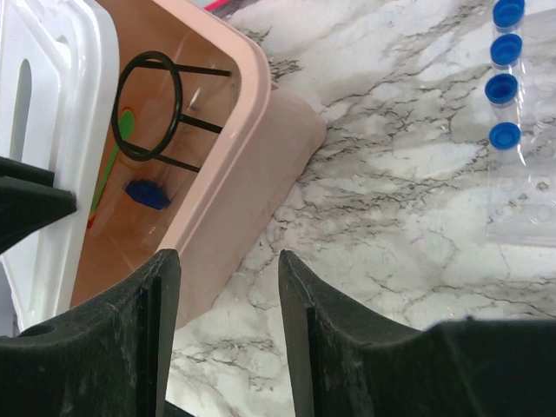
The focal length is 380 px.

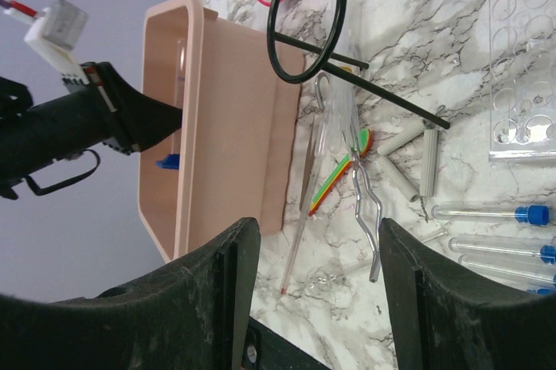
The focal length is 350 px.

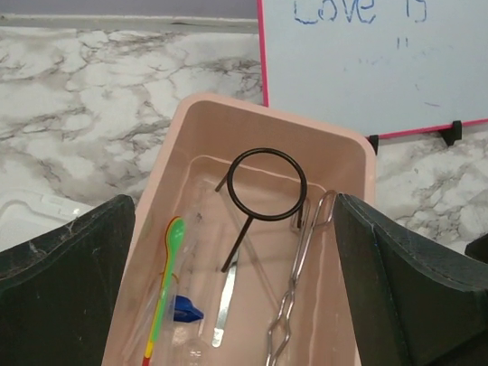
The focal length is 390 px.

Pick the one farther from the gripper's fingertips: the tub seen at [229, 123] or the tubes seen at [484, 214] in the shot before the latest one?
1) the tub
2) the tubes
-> 1)
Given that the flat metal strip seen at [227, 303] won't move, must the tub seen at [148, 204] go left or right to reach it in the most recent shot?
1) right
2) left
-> 1)
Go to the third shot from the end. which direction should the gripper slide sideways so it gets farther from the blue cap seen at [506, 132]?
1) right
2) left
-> 2)
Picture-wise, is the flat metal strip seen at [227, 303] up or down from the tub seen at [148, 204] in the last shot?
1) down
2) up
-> 1)
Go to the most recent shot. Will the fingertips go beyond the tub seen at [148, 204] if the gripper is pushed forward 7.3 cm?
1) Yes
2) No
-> 2)
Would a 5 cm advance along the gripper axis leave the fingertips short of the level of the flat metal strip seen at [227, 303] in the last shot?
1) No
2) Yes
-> 2)
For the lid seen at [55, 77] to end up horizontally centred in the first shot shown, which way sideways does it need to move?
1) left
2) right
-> 2)
